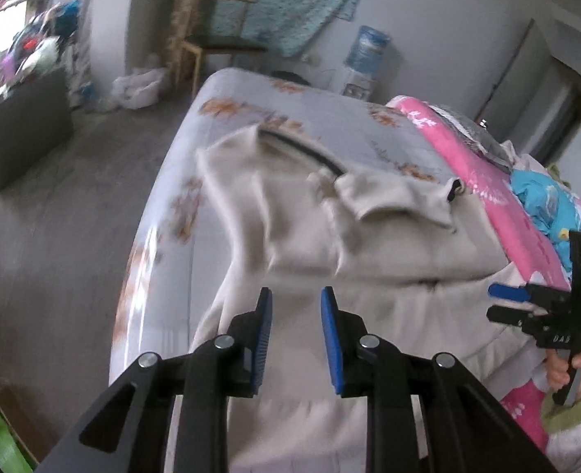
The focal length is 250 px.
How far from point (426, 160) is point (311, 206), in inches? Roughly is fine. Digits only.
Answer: 16
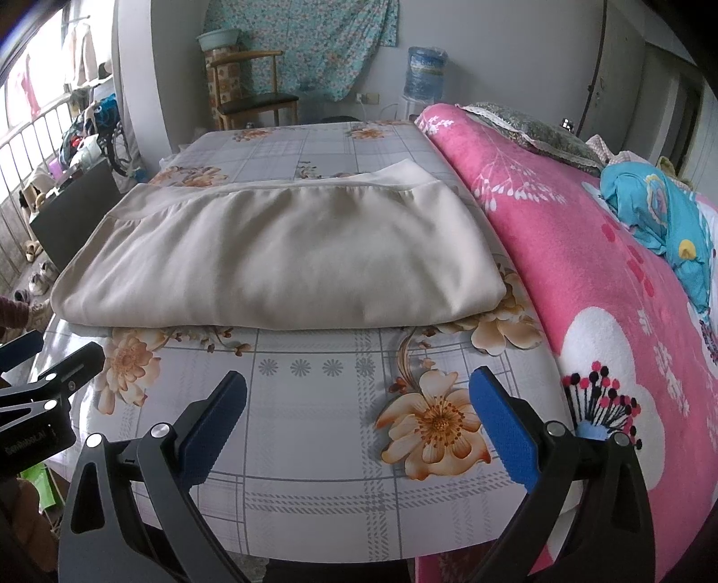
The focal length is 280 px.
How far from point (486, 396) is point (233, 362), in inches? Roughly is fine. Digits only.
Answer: 7
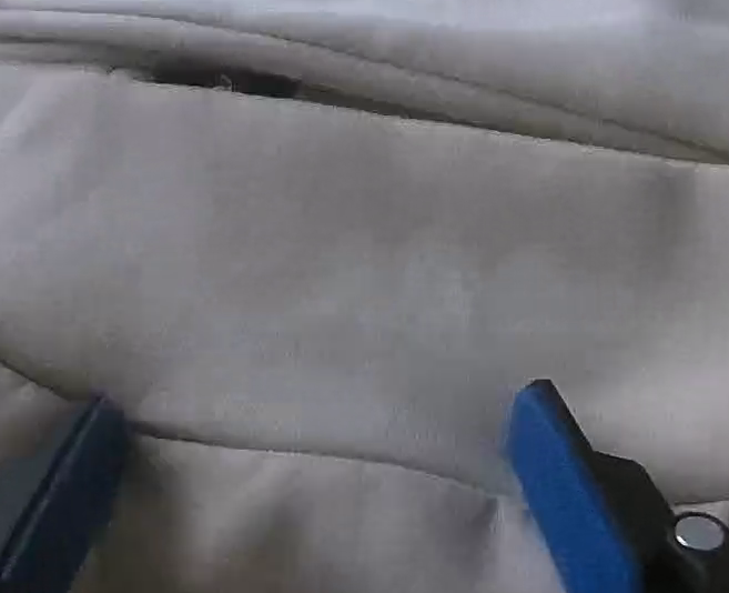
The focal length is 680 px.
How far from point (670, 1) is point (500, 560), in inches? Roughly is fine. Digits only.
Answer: 7
